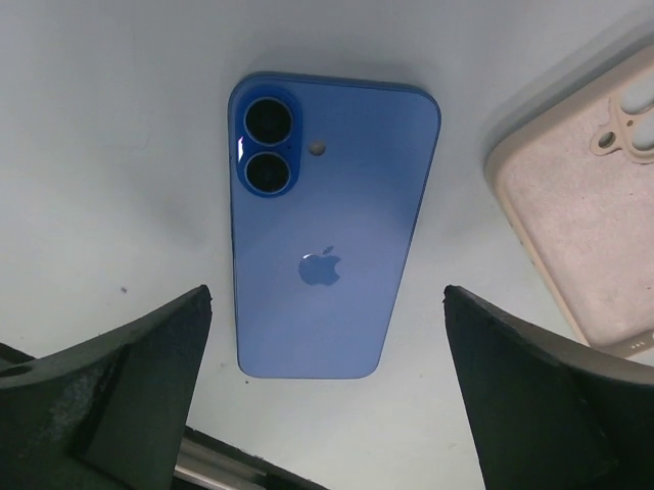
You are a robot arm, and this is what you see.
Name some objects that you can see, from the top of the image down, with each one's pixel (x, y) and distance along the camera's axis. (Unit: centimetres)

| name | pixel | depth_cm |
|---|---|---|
| blue smartphone | [328, 176] | 14.2 |
| beige phone case | [572, 183] | 15.4 |

